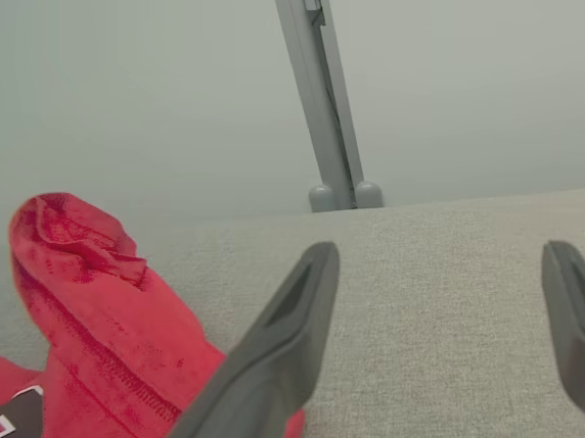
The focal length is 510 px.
Which is closest to the camera between the spot at pixel (194,84) and the garment at (84,313)?
Answer: Pretty sure it's the garment at (84,313).
Taking the spot at pixel (88,394) as the reference, how far behind it is the spot at pixel (434,268) in depth?
Answer: The gap is 0.08 m.
The spot at pixel (29,383) is how far from the camera?
Answer: It's about 0.28 m away.
